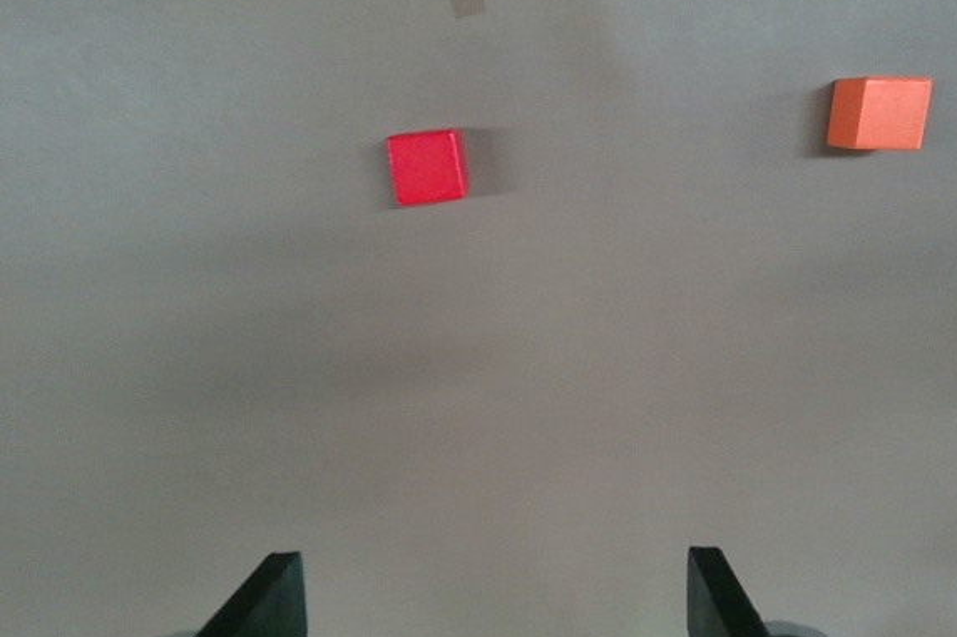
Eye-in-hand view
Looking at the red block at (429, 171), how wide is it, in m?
about 0.052 m
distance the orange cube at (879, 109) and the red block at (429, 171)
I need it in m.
about 0.320 m
